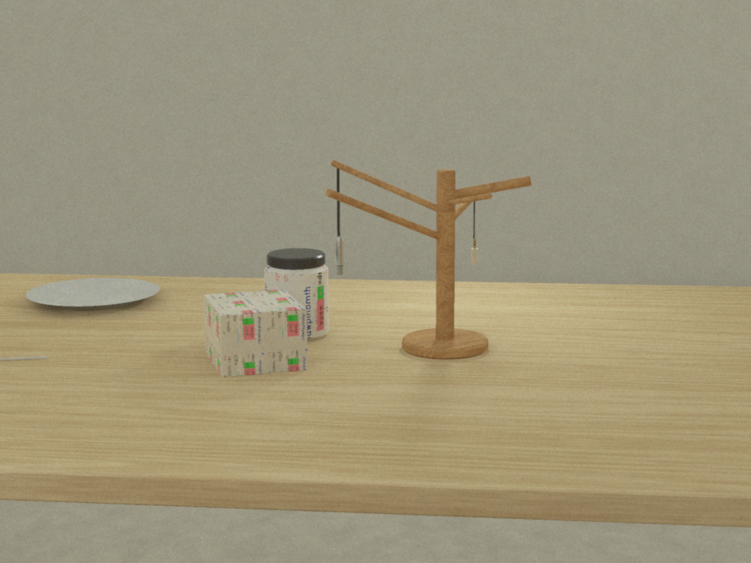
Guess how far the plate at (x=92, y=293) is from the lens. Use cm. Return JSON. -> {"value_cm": 196}
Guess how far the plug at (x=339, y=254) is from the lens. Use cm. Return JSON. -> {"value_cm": 172}
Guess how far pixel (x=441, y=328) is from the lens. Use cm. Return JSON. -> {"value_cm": 164}
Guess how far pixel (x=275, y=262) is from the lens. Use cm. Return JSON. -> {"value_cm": 168}
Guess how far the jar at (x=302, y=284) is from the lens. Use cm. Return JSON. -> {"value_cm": 167}
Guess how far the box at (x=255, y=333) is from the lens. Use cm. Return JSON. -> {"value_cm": 153}
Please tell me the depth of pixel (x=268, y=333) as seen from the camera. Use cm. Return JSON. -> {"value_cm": 154}
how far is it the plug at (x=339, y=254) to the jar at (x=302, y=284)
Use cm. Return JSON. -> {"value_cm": 8}
